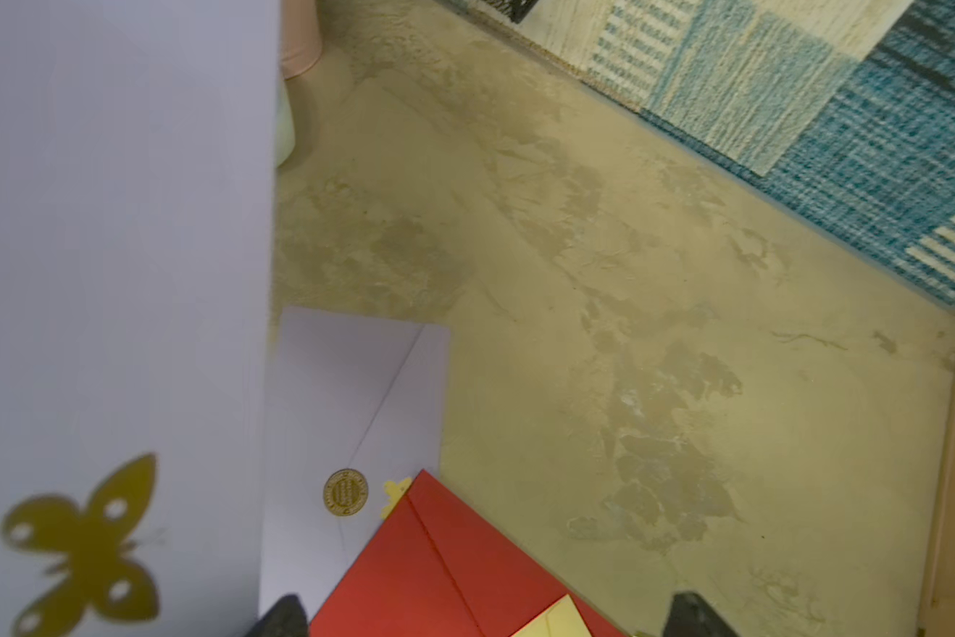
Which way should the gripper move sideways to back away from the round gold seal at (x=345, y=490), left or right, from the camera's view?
right
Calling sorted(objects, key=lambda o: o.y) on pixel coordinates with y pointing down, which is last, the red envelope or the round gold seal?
the red envelope
